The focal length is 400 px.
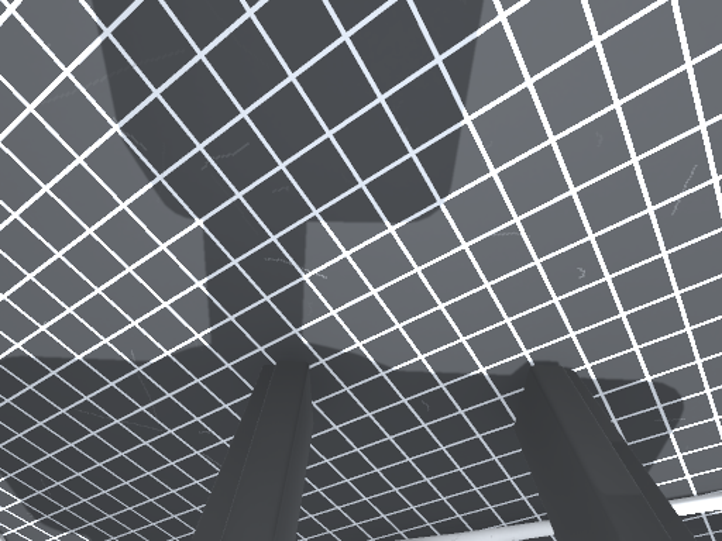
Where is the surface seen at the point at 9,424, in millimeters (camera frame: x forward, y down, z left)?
(95, 37, 84)

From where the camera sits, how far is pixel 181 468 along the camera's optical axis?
0.327ft

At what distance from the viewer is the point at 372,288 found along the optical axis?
0.07 metres

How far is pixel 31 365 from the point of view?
8.4 cm

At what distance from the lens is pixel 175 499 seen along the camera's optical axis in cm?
10.7

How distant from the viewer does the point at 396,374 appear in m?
0.08

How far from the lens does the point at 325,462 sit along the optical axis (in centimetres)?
9.5

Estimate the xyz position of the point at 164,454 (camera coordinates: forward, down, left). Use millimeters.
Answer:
(97, 45, 48)

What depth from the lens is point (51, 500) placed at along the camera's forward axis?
0.11m

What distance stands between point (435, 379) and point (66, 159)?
74 mm

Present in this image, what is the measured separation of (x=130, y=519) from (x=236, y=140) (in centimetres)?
11.6

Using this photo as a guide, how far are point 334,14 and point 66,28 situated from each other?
1.41 inches

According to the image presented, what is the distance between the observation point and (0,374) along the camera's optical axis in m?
0.09

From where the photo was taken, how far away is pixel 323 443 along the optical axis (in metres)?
0.09

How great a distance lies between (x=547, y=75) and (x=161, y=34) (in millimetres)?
51

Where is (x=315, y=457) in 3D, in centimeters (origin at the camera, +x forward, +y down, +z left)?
(9.4, 4.5, 1.1)
